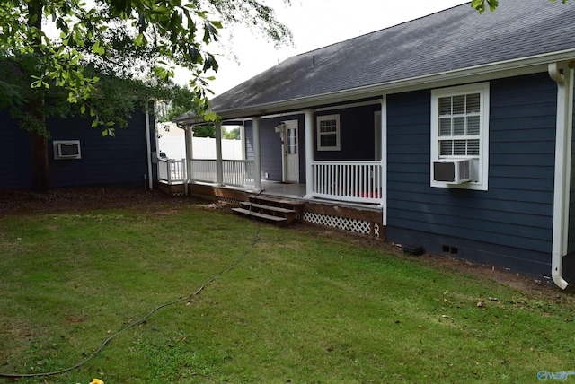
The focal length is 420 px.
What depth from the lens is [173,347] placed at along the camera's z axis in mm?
3504

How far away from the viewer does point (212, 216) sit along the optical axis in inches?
375

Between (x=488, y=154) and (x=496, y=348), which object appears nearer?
(x=496, y=348)

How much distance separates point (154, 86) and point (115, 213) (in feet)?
12.3

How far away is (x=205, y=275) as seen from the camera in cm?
535

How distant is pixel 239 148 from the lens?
27891 millimetres

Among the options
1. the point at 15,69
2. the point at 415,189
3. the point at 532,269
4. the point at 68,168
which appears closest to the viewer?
the point at 532,269

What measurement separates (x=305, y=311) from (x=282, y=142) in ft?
30.0

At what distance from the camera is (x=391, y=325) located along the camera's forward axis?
3.99 metres

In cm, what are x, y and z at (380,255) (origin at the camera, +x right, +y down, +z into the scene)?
(143, 97, 653)

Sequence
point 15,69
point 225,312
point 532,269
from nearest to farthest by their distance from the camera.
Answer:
point 225,312 → point 532,269 → point 15,69

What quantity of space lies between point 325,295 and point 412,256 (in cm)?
236

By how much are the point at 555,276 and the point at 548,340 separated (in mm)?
1656

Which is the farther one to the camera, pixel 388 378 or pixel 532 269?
pixel 532 269

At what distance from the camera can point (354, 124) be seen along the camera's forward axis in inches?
415

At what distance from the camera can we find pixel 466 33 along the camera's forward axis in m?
7.01

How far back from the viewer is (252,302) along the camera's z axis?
177 inches

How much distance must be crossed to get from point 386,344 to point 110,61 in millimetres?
10428

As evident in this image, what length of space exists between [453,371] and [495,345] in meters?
0.68

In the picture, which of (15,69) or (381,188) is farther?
(15,69)

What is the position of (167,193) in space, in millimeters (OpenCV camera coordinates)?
(-3870, 43, 13688)

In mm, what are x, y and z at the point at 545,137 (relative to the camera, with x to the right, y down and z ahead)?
(3127, -658, 5137)

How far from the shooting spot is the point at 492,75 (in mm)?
5527
